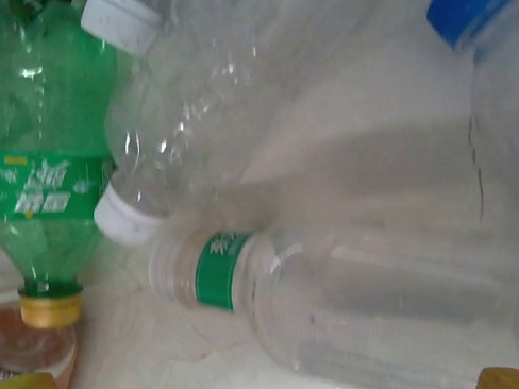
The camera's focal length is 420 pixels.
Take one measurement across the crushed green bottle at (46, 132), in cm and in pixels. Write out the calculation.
Physical span ~ 16.1 cm
Edges: (46, 2), (46, 327)
Span in pixels = 327 - 2 = 325 px
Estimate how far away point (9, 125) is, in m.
0.188
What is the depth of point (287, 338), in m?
0.151
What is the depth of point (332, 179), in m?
0.195
